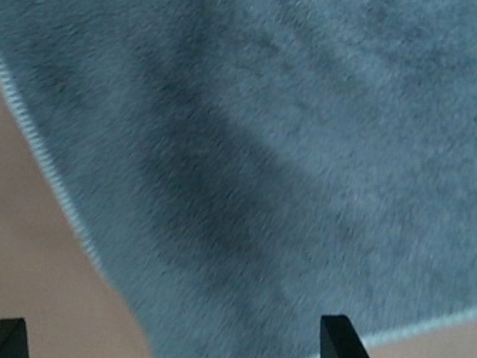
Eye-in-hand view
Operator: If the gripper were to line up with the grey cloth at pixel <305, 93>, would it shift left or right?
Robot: Right.
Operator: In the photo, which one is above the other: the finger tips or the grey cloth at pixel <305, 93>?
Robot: The grey cloth at pixel <305, 93>.
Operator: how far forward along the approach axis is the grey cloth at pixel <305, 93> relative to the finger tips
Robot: 50mm.
